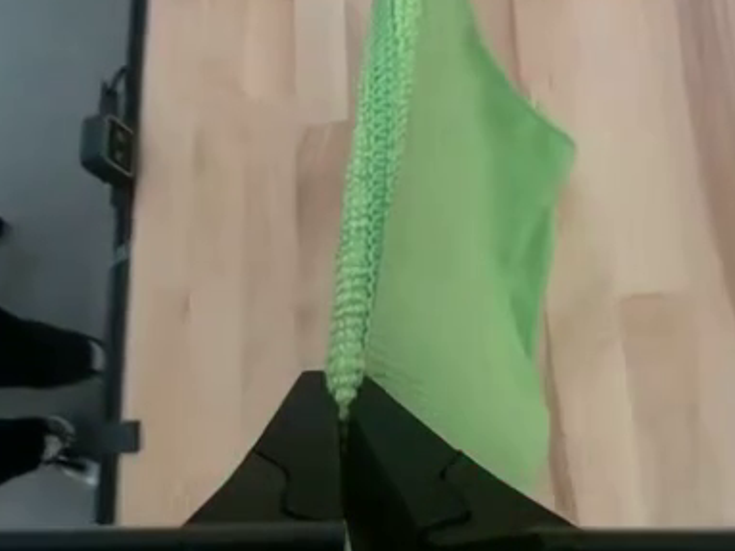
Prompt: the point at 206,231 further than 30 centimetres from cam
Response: yes

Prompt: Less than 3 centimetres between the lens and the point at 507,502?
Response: no

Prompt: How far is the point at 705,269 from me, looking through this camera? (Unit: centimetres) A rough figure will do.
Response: Along the camera's viewing axis, the point at 705,269 is 46 centimetres out.

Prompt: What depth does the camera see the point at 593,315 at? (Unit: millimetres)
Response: The point at 593,315 appears at a camera distance of 459 millimetres.

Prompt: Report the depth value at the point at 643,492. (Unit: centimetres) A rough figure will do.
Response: The camera sees the point at 643,492 at a depth of 43 centimetres.

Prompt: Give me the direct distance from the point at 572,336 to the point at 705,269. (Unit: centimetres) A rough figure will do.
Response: The distance from the point at 572,336 to the point at 705,269 is 10 centimetres.

